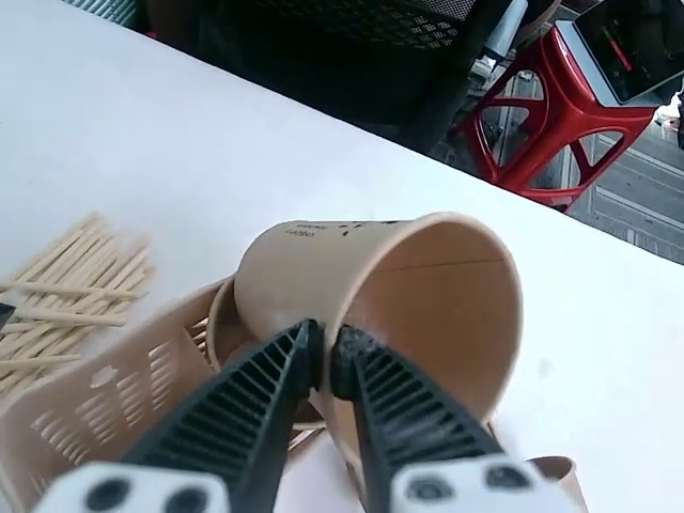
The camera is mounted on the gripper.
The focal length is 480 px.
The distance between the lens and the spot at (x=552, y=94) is 1.013 m.
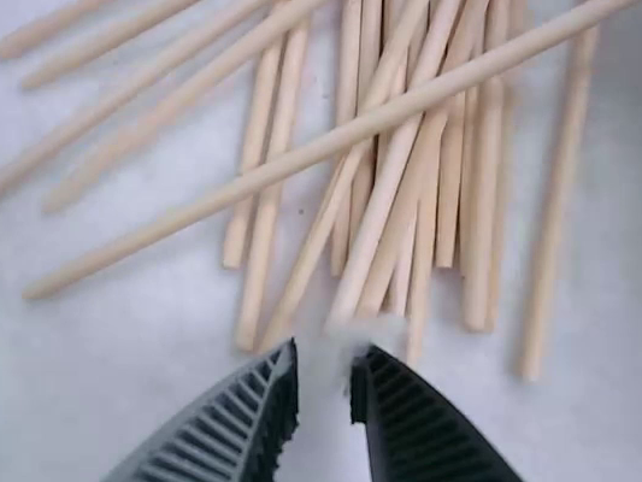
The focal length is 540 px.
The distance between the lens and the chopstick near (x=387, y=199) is 0.133 m.
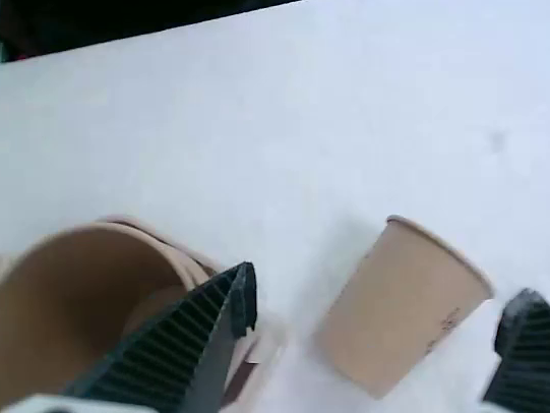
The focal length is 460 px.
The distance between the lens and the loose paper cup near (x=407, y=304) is 0.239 m.
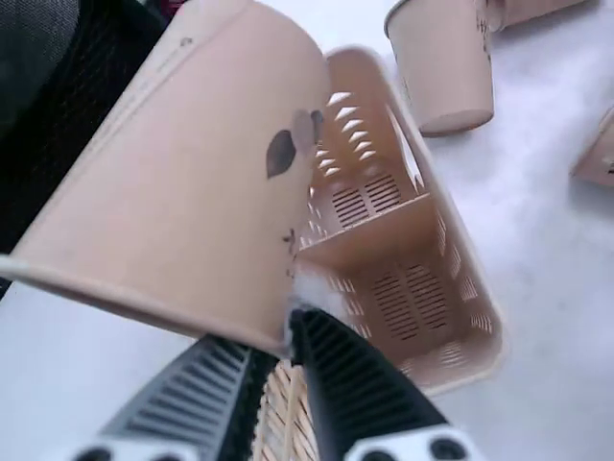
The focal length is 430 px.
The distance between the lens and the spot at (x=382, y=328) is 0.315 m.
